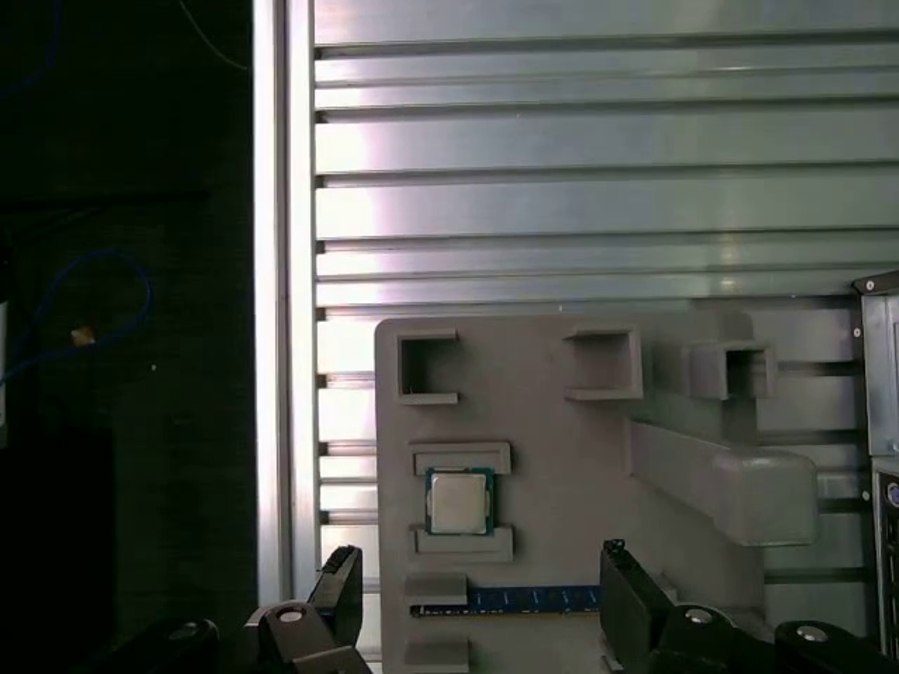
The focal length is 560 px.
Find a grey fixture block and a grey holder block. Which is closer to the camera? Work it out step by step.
Grey fixture block: pixel (444, 548), depth ≈ 30.7 cm
Grey holder block: pixel (756, 494), depth ≈ 17.7 cm
Depths: 17.7 < 30.7
Closer to the camera: grey holder block
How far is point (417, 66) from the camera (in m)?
0.335
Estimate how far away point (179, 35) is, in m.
1.226
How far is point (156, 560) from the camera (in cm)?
116.6
